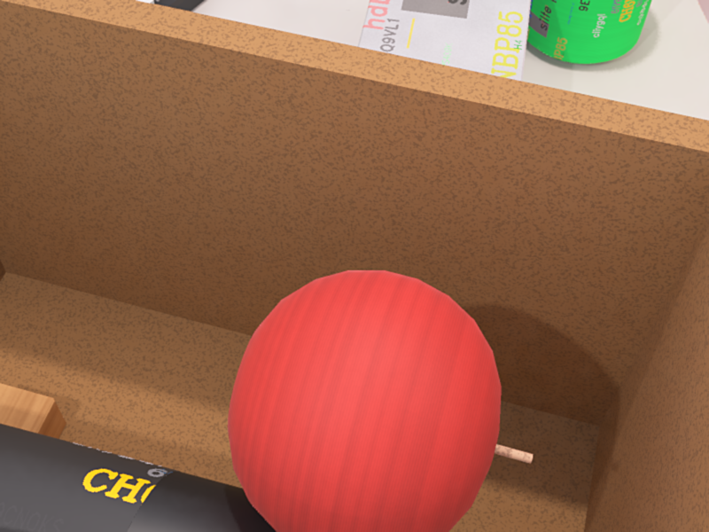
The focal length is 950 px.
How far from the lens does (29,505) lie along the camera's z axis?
0.25 m

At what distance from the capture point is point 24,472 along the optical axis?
10.30 inches

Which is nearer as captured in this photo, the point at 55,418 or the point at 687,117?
the point at 687,117

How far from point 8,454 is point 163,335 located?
156 millimetres

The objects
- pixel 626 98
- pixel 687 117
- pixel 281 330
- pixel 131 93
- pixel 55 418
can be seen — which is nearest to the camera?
pixel 281 330

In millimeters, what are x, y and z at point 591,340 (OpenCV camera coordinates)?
(88, 28, 352)

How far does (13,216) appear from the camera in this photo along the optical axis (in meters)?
0.40

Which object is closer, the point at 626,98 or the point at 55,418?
the point at 55,418

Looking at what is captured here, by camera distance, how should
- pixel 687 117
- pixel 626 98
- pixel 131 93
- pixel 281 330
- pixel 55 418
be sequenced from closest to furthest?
pixel 281 330, pixel 687 117, pixel 131 93, pixel 55 418, pixel 626 98

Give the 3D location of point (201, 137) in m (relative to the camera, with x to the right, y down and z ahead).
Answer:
(-0.052, -0.043, 0.322)

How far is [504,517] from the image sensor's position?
37.5 centimetres

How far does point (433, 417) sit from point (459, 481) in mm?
19

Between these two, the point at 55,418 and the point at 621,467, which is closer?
the point at 621,467

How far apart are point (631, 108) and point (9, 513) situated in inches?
8.10

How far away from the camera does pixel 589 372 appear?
14.53 inches

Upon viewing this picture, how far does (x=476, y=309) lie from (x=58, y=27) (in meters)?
0.18

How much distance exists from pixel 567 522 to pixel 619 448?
2.09 inches

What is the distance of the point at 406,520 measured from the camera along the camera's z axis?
0.746 ft

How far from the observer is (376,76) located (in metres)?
0.28

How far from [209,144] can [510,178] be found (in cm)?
10.3

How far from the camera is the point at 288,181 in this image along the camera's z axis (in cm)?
32.7

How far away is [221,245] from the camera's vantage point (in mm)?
371

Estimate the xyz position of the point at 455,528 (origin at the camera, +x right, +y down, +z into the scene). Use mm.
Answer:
(40, 103, 372)
